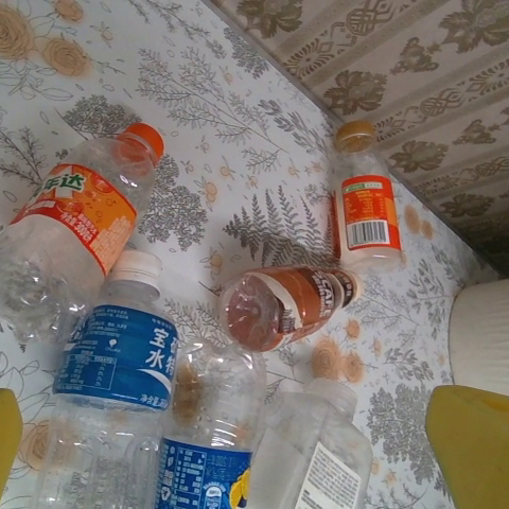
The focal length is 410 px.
Query: What depth would a depth sensor at the camera report for the blue-label bottle at pixel (112,360)? Round it.
Result: Estimated at 0.20 metres.
Query: How wide is the orange-label bottle at pixel (75,238), so I know how far to open the claw? Round it.
Result: Just about 0.06 metres.
Query: Give me the depth of the orange-label bottle at pixel (75,238). Round it.
Result: 0.21 metres from the camera.
